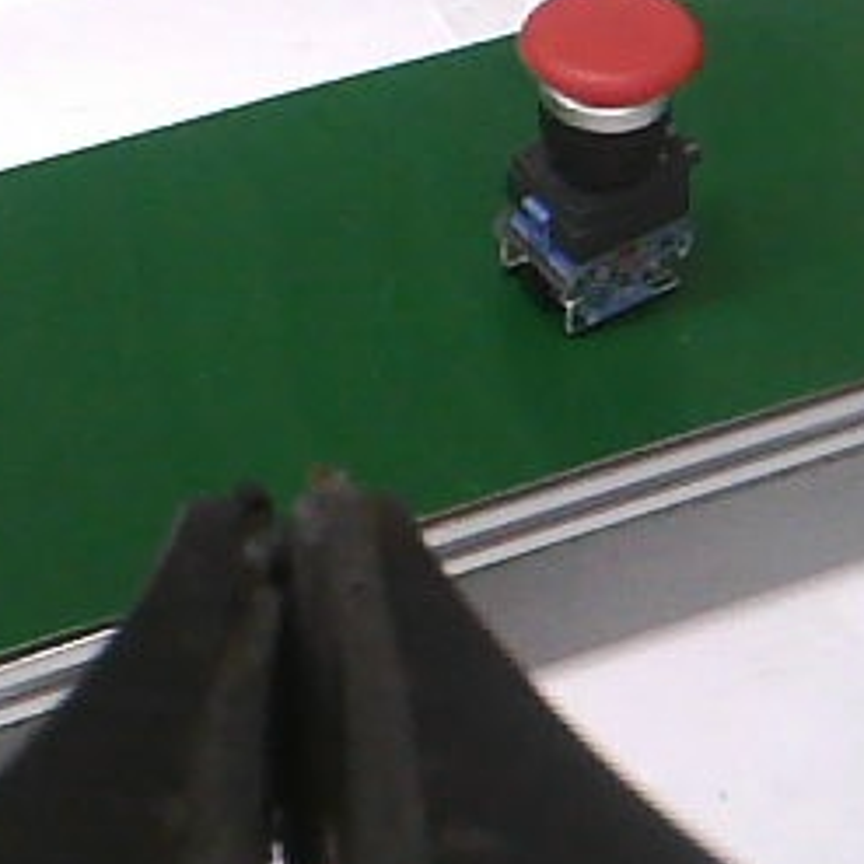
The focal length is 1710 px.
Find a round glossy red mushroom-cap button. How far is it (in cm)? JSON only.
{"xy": [606, 47], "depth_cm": 35.6}
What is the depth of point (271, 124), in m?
0.462
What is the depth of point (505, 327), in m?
0.401
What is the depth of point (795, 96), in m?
0.453
